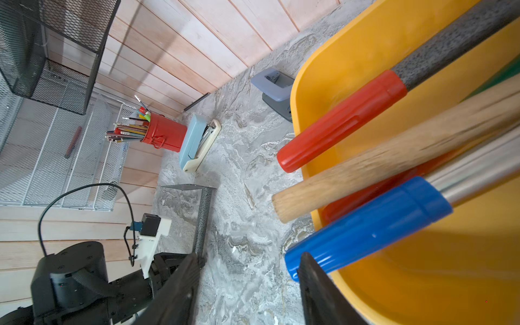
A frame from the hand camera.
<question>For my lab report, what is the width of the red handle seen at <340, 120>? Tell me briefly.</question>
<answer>roughly 2.5 centimeters</answer>
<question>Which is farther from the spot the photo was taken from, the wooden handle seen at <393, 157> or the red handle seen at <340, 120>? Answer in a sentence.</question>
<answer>The red handle, it's more distant.</answer>
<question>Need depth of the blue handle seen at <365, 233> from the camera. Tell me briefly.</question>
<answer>Depth: 11.8 centimeters.</answer>
